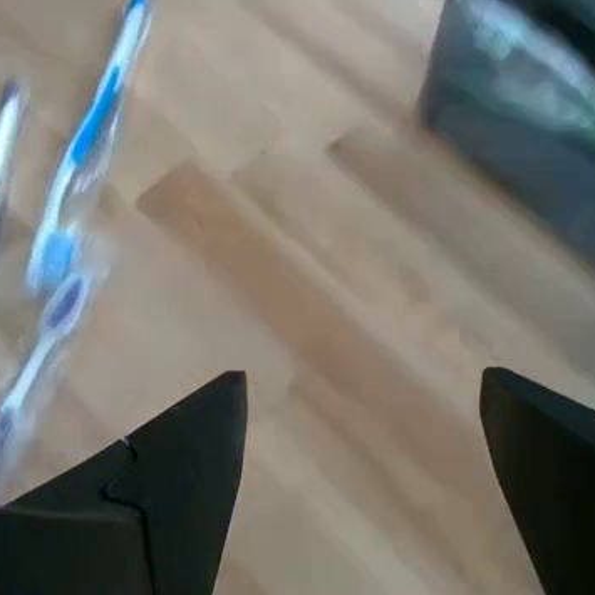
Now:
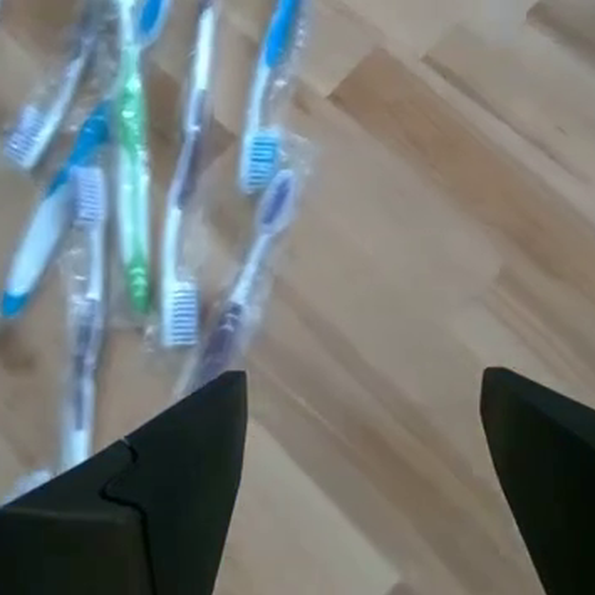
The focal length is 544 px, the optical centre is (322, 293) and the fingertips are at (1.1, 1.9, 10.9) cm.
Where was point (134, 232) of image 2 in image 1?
out of view
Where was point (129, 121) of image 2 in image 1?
out of view
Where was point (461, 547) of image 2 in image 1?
out of view
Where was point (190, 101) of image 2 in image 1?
out of view
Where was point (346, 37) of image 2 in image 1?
[158, 147]
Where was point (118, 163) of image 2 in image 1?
out of view
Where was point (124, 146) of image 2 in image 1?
out of view
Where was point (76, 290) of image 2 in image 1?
out of view
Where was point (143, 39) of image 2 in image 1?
out of view
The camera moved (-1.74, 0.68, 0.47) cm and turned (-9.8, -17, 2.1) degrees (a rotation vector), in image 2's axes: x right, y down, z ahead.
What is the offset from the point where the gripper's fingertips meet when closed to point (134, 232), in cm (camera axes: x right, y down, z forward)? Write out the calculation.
In image 1: out of view, so can't triangulate
Depth by eye ~ 25.5 cm
Right of the camera = (x - centre x) * depth / focal length = (134 - 322) * 25.5 / 544 = -8.8 cm
Down from the camera = (y - centre y) * depth / focal length = (232 - 293) * 25.5 / 544 = -2.9 cm
Offset = (right, down, depth) - fingertips = (-8.8, -2.9, 25.5) - (1.1, 1.9, 10.9) = (-9.9, -4.8, 14.6) cm
Between the fingers? no
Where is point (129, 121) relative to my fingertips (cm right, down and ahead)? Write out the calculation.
In image 1: out of view, so can't triangulate
Depth by eye ~ 26.2 cm
Right of the camera = (x - centre x) * depth / focal length = (129 - 322) * 26.2 / 544 = -9.3 cm
Down from the camera = (y - centre y) * depth / focal length = (121 - 293) * 26.2 / 544 = -8.3 cm
Offset = (right, down, depth) - fingertips = (-9.3, -8.3, 26.2) - (1.1, 1.9, 10.9) = (-10.4, -10.2, 15.3) cm
Between the fingers? no
